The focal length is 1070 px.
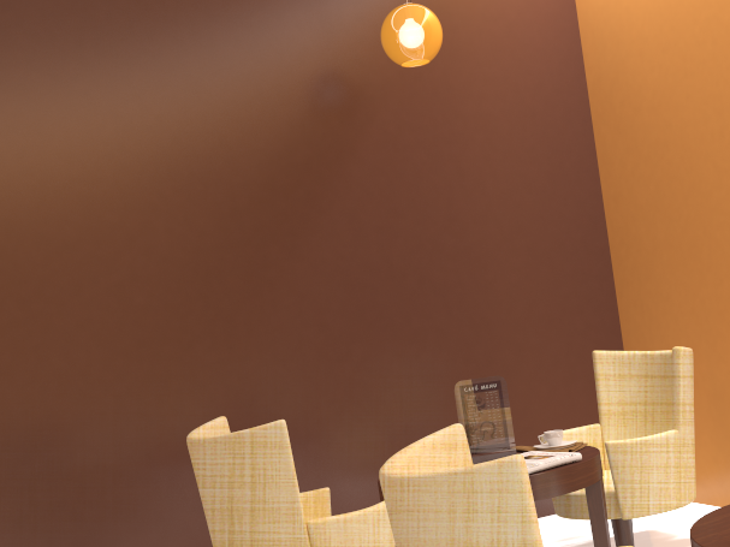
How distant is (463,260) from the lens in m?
5.78

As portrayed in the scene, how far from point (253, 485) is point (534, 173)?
3.12 m

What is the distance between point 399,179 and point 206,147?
1.04m

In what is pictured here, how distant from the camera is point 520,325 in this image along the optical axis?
586 cm

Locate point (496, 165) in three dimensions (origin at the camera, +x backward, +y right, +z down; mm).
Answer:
(-5906, 727, -598)

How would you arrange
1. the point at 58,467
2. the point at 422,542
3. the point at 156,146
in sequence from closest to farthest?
the point at 422,542 → the point at 58,467 → the point at 156,146

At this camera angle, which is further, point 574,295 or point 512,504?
point 574,295

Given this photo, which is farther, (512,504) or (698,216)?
(698,216)

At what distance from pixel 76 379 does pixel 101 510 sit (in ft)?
1.97

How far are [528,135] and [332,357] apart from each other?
67.4 inches

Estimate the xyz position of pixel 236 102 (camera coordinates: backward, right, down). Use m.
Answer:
(-5.38, -0.63, -0.84)

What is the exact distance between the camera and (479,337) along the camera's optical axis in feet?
18.9

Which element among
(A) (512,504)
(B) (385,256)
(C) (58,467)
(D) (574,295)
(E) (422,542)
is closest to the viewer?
(A) (512,504)

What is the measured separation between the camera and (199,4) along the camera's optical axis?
536 cm

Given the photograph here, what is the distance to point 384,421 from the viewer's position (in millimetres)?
5520

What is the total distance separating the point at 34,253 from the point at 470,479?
137 inches

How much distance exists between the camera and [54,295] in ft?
15.9

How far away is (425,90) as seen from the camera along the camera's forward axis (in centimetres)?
580

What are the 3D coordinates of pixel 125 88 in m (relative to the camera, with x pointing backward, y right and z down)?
(-5.14, -1.11, -0.86)

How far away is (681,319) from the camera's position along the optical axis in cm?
552

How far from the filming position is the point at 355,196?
5.59m

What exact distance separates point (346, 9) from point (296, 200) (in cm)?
107

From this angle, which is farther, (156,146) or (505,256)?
(505,256)
